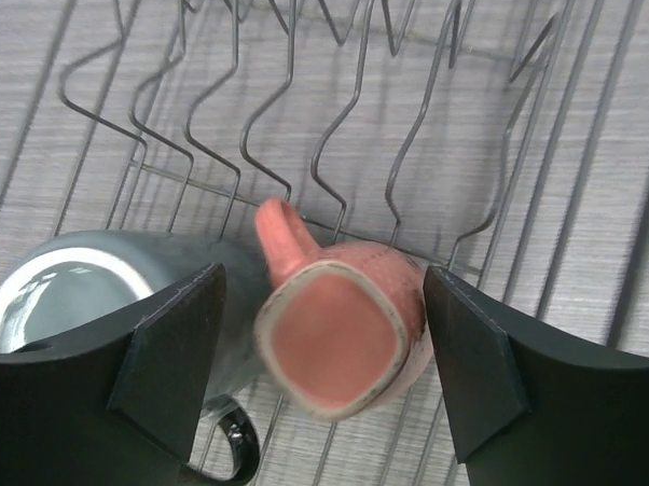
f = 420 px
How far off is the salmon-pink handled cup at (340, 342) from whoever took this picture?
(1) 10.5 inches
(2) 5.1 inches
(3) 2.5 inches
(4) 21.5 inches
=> 2
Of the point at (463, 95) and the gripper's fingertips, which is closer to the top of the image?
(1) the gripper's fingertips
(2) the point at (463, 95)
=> 2
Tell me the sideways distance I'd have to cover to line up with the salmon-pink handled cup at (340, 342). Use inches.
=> 0.2 inches to the right
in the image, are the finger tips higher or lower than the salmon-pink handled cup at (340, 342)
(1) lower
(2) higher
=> 2
